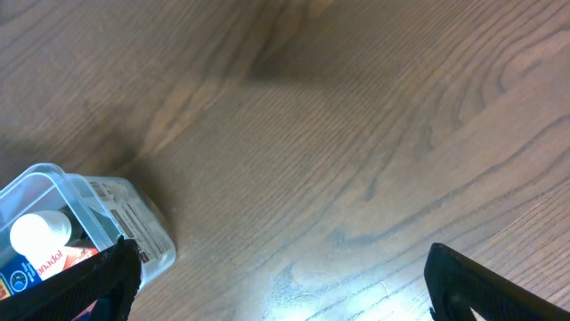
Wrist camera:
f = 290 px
the container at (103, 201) L/R of the fingertips: left
the bottle cap left-right offset from the gripper axis: left 6.6 in
gripper approach distance the container: 5.3 in
